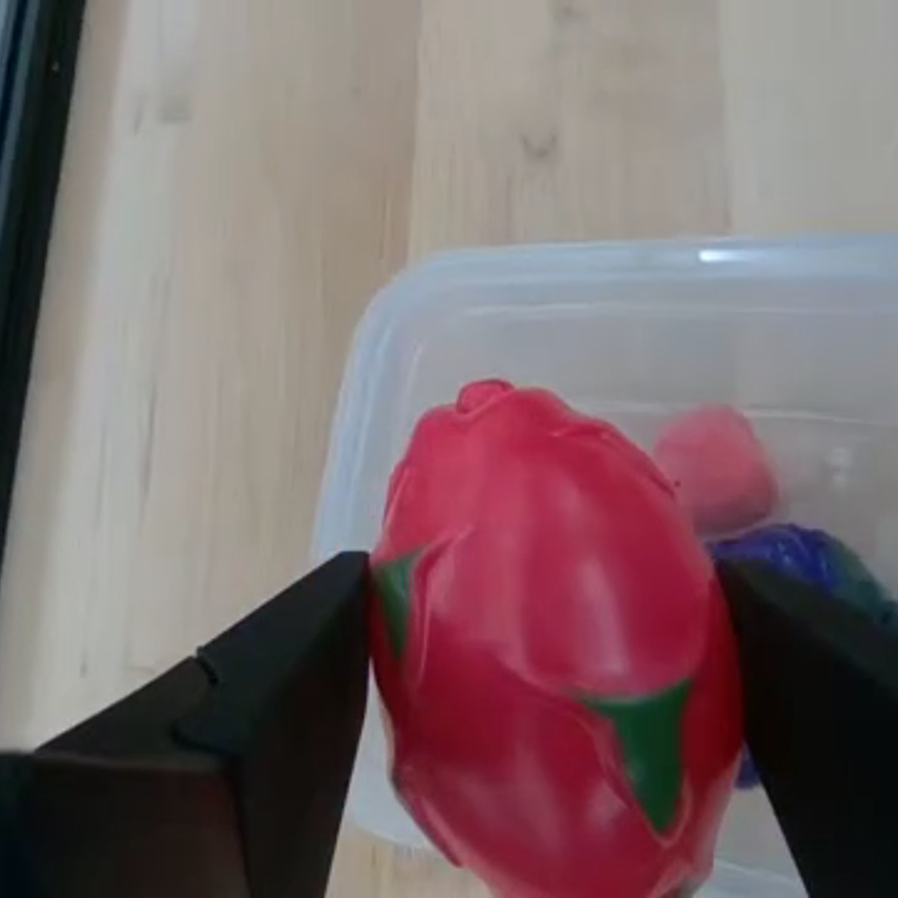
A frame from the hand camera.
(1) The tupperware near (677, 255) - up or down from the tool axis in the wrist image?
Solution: up
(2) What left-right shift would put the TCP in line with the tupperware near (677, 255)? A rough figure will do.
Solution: 3 centimeters to the right
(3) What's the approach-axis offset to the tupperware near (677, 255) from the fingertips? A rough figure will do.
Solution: ~8 centimeters
